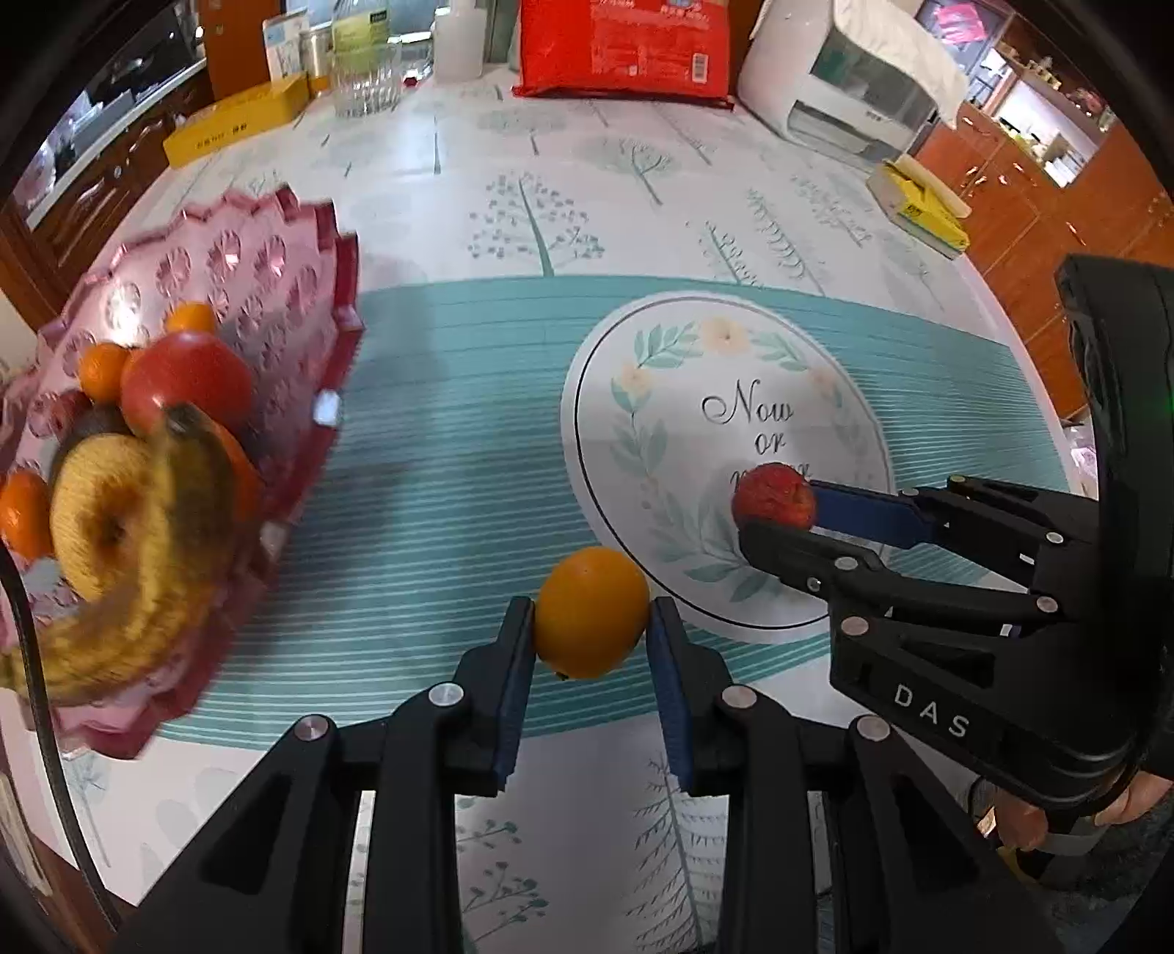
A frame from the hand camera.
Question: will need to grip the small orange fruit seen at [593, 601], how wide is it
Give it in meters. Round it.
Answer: 0.03 meters

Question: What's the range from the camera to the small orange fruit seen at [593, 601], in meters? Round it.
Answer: 0.11 meters

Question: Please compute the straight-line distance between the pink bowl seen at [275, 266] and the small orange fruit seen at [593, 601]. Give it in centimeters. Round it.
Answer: 21 centimeters

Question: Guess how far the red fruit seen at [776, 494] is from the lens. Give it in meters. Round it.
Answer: 0.15 meters

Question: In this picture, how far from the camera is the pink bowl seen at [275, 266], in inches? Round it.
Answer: 6 inches

